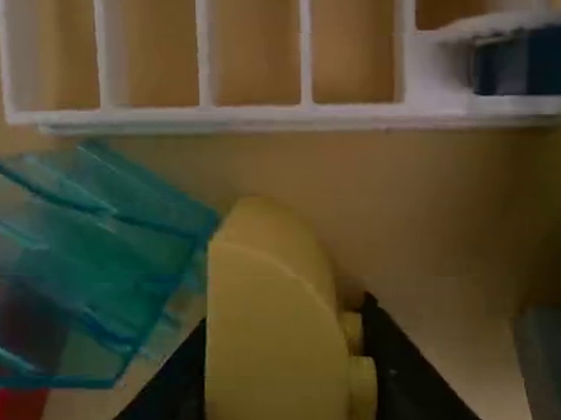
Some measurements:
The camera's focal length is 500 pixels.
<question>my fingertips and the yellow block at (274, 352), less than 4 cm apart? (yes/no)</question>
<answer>yes</answer>
